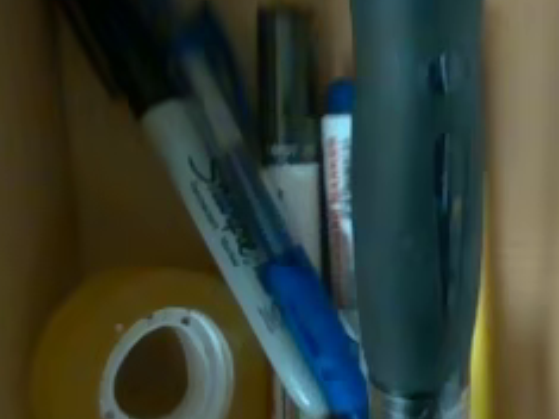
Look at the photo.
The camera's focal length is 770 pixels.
From the viewpoint of this photo, the spot at (x=79, y=386) is 19 cm away.
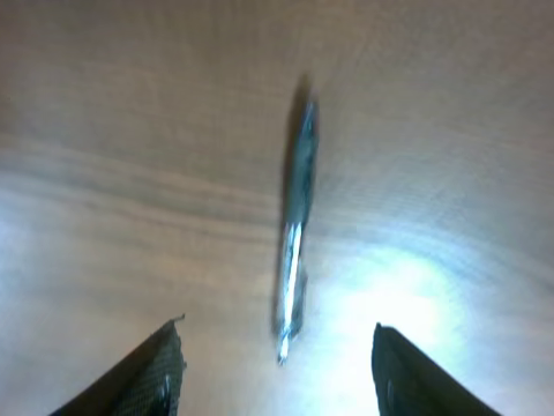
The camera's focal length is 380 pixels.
From the viewpoint of this photo, the spot at (x=102, y=119) is 17 cm away.
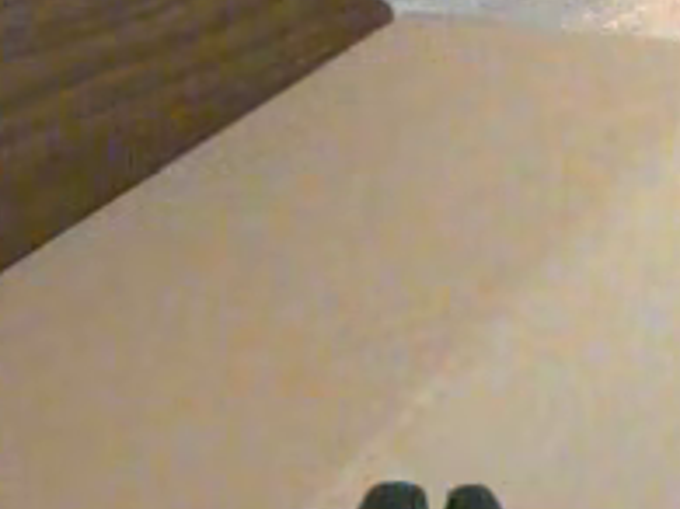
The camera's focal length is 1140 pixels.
From the viewpoint of this photo, the spot at (x=430, y=155) is 22 cm away.
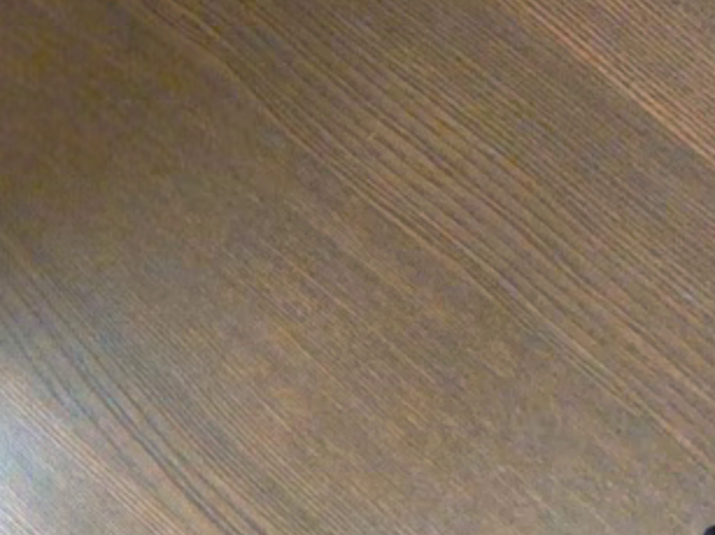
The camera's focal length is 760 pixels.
From the viewpoint of this photo, the spot at (x=273, y=366) is 35 cm away.
